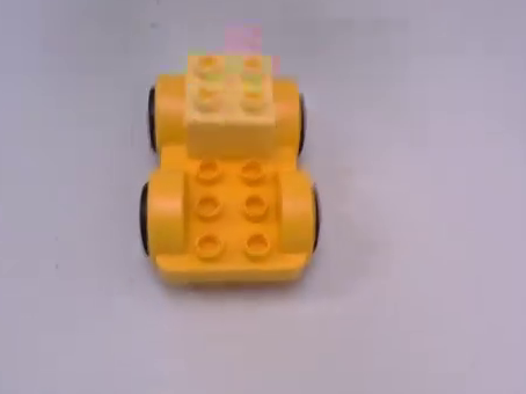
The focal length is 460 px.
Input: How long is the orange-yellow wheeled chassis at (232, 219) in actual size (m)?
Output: Somewhere around 0.085 m.
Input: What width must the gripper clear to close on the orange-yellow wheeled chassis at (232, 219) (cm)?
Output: I'd say 5.2 cm.
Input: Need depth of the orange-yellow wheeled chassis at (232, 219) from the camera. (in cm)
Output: Looks like 15.9 cm.
